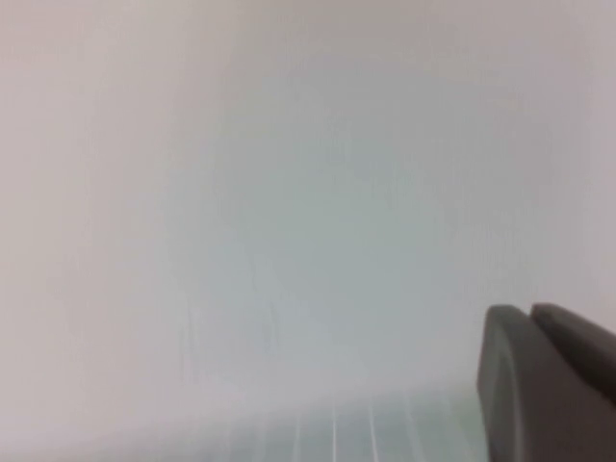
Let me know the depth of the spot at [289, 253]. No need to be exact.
23 in

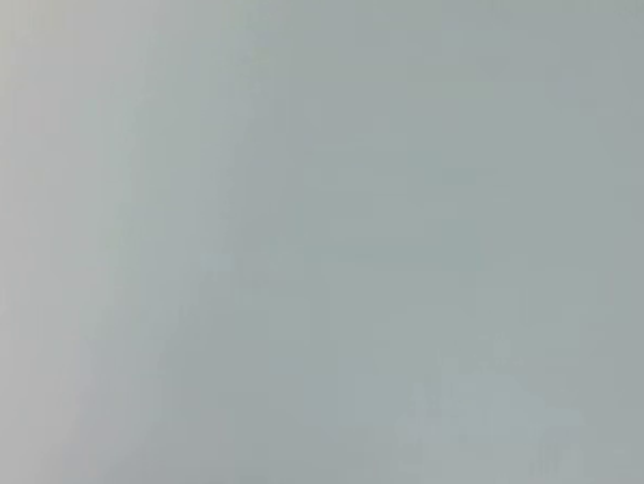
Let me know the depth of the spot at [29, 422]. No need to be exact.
24 in

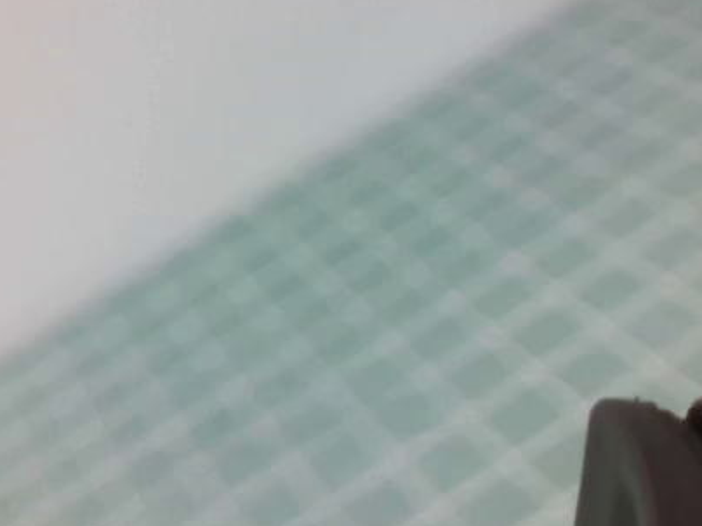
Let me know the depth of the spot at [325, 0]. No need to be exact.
28 in

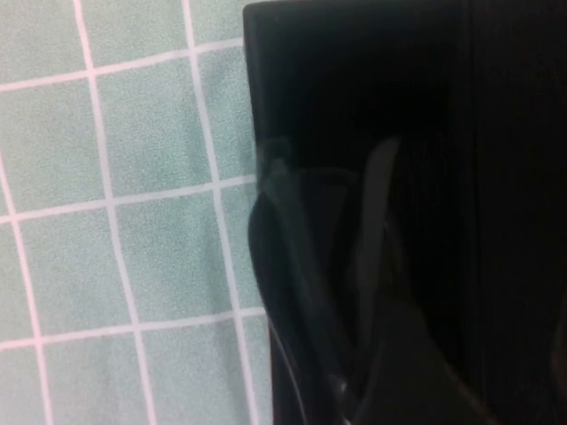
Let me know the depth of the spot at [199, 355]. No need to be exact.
8 in

